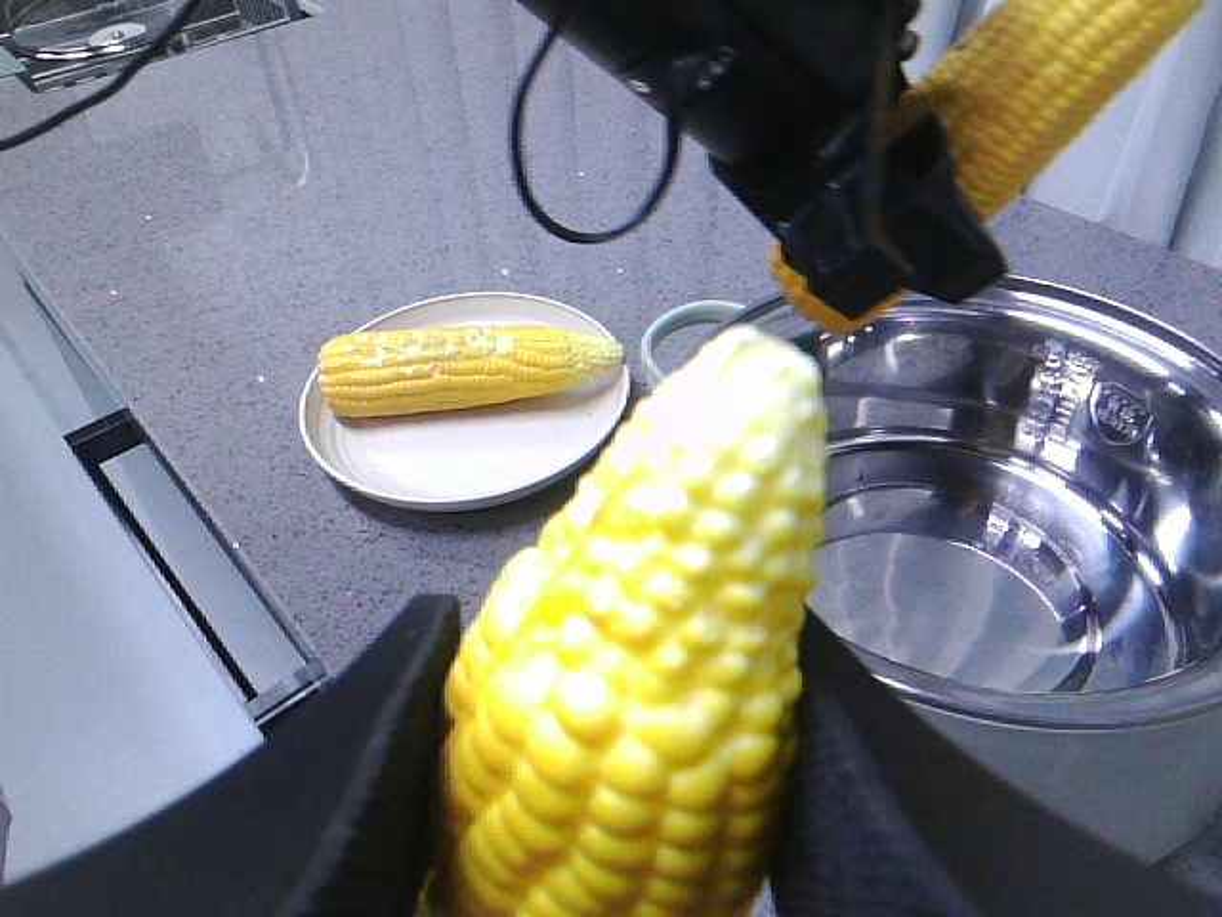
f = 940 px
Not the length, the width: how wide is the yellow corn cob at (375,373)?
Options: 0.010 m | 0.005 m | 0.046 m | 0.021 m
0.046 m
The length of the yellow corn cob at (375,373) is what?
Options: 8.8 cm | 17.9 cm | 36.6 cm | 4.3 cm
17.9 cm
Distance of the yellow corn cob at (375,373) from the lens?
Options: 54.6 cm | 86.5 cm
54.6 cm
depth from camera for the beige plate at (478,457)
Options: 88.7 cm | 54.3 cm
54.3 cm
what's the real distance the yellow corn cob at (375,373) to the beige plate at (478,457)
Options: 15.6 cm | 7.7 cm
7.7 cm
